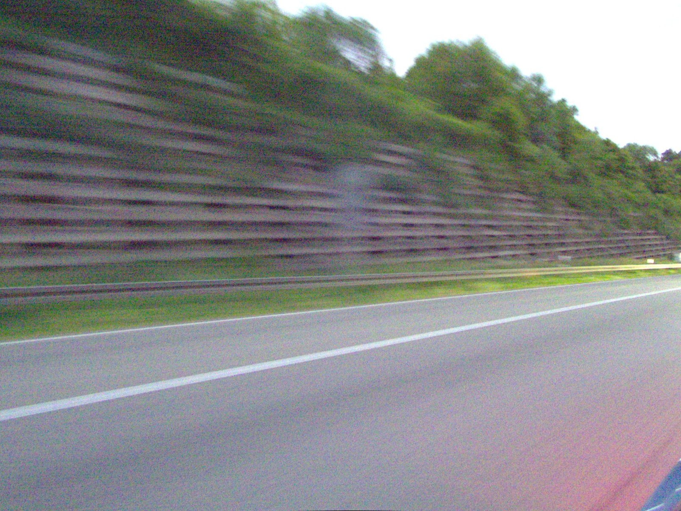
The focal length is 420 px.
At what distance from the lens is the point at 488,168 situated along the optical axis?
84.0 feet

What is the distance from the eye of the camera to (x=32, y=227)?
11.4m

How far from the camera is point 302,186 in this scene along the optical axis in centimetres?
1664

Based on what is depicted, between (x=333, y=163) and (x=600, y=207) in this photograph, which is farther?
(x=600, y=207)

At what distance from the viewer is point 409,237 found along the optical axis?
2017cm

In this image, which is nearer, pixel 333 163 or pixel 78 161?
pixel 78 161

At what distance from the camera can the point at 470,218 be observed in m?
23.4

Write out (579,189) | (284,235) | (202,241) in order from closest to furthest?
(202,241), (284,235), (579,189)

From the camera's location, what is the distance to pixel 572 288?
17.0 metres

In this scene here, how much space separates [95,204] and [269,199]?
5.54 meters

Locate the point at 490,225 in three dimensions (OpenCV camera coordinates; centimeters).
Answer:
(907, -172, 2513)

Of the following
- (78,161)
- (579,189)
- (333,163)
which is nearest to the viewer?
(78,161)

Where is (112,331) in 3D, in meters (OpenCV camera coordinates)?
(-4.10, 1.32, 7.75)

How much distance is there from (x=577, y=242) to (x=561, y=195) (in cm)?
372

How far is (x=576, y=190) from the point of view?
32.9 metres

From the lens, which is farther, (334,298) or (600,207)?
(600,207)

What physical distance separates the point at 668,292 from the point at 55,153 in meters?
20.9

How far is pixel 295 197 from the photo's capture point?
16.3 meters

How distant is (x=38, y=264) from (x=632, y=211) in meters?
47.6

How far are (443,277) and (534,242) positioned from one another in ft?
51.9

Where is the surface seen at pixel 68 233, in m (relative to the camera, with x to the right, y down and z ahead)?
(-7.30, -0.58, 11.58)

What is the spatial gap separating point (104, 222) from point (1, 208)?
237 centimetres

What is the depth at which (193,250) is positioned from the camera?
13565 millimetres
